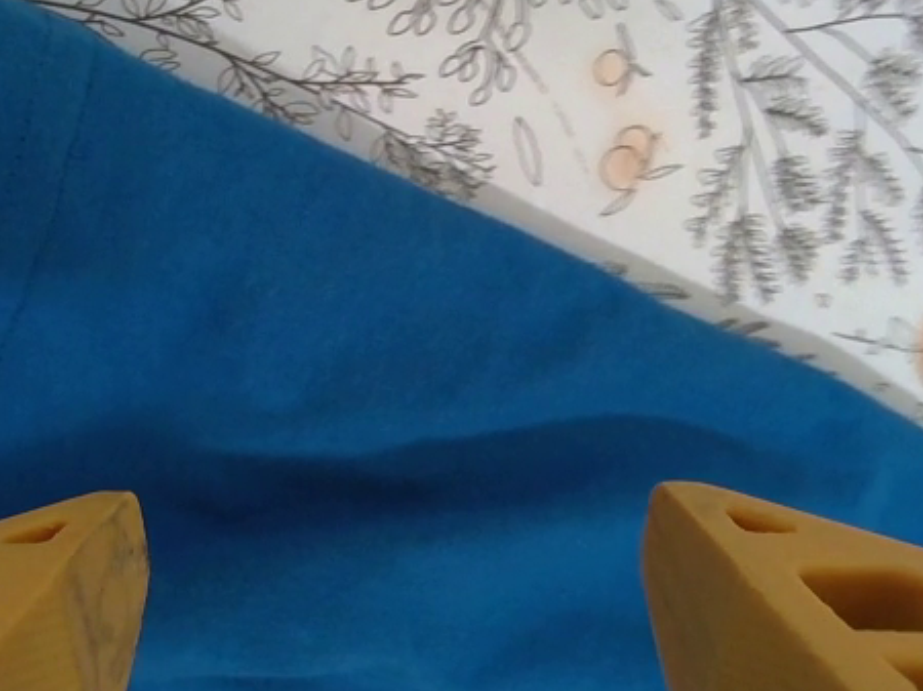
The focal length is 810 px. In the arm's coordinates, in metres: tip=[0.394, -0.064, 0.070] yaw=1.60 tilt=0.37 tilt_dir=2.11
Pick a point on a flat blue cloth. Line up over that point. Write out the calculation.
Flat blue cloth: at (304, 411)
Spot straight below the gripper: (300, 363)
Gap right in the picture ≈ 0.000 m
Gap up in the picture ≈ -0.009 m
Picture right, in the arm's axes = (cos(yaw), sin(yaw)) = (cos(1.60), sin(1.60)) = (-0.029, 1.000)
Picture up, in the arm's axes = (-sin(yaw), cos(yaw)) = (-1.000, -0.029)
Move = gap right · picture right + gap up · picture up = 0.000 · (-0.029, 1.000) + (-0.009) · (-1.000, -0.029) = (0.009, 0.000) m
New position = tip + move = (0.394, -0.064) + (0.009, 0.000) = (0.403, -0.064) m
Distance to move = √(0.009² + 0.000²) = 0.009 m
Lined up before the move (within 0.02 m)? 0.009 < 0.02, so yes
